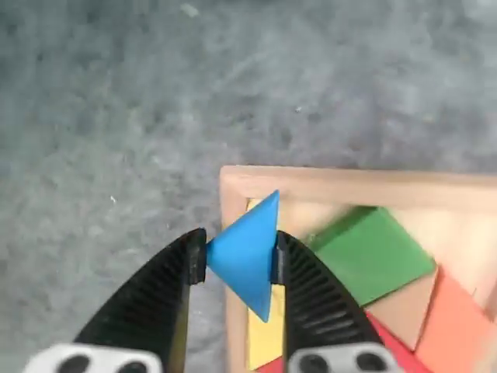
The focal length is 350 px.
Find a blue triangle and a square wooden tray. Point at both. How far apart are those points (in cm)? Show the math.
Blue triangle: at (241, 252), depth ≈ 12.0 cm
Square wooden tray: at (447, 211), depth ≈ 13.6 cm
Gap in the image plane ≈ 8.0 cm
Depth gap = 13.6 - 12.0 = 1.6 cm
Distance = sqrt(gap in the image plane^2 + depth gap^2) = sqrt(8.0^2 + 1.6^2) = 8.2 cm
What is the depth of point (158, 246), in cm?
15.8
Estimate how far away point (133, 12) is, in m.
0.116
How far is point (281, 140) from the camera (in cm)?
13.1
